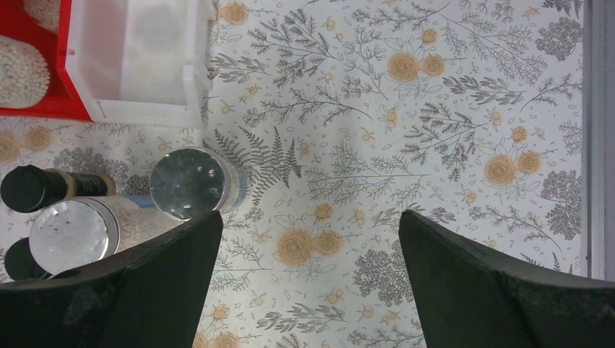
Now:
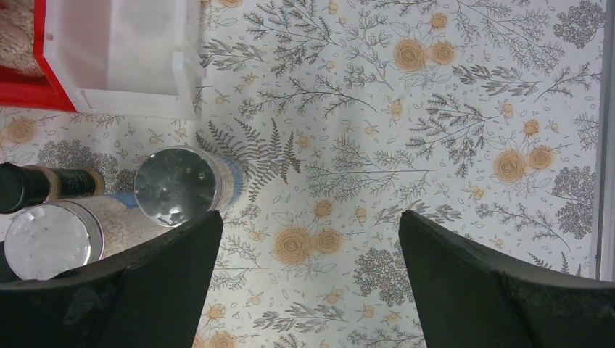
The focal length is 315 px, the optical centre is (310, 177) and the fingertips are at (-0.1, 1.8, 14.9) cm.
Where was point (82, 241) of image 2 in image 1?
[100, 234]
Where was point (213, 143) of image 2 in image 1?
[219, 149]
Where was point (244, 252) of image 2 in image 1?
[248, 254]
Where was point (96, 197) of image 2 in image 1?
[110, 196]
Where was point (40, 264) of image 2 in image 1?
[62, 256]
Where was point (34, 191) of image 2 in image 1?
[53, 192]
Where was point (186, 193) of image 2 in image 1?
[197, 189]
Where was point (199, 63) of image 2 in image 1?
[206, 75]
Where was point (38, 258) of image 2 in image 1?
[60, 250]
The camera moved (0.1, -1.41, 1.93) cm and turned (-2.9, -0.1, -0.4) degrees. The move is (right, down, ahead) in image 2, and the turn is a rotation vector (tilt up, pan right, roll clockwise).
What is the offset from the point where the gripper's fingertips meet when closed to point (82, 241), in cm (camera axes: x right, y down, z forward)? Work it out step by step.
In image 1: (100, 234)
Lens distortion: small
With the camera's turn undone = (100, 234) rotated by (2.9, 0.1, 0.4) degrees = (102, 216)
Disparity in y = 216 - 241 = -25 px
Pixels from centre = 216 - 177 = 39 px
Depth = (focal length · move down - pixels from centre · move ahead) / disparity = (315 · (-1.41) - 39 · 1.93) / (-25) = (-444.15 - 75.27) / (-25) = -519.42 / (-25) = 20.8 cm
Right of the camera ≈ -15.3 cm
Down from the camera ≈ 4.3 cm
From the fingertips = (right, down, depth) - fingertips = (-15.3, 4.3, 20.8) - (-0.1, 1.8, 14.9) = (-15.2, 2.5, 5.9) cm
Between the fingers? no
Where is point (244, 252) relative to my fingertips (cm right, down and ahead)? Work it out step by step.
In image 1: (248, 254)
Lens distortion: small
With the camera's turn undone = (248, 254) rotated by (2.9, 0.1, 0.4) degrees = (249, 237)
Disparity in y = 237 - 252 = -15 px
Pixels from centre = 237 - 177 = 60 px
Depth = (focal length · move down - pixels from centre · move ahead) / disparity = (315 · (-1.41) - 60 · 1.93) / (-15) = (-444.15 - 115.8) / (-15) = -559.95 / (-15) = 37.3 cm
Right of the camera = (x - centre x) · depth / focal length = (244 - 310) · 37.3 / 315 = -7.8 cm
Down from the camera = (y - centre y) · depth / focal length = (252 - 177) · 37.3 / 315 = 8.9 cm
From the fingertips = (right, down, depth) - fingertips = (-7.8, 8.9, 37.3) - (-0.1, 1.8, 14.9) = (-7.7, 7.1, 22.4) cm
Between the fingers? no
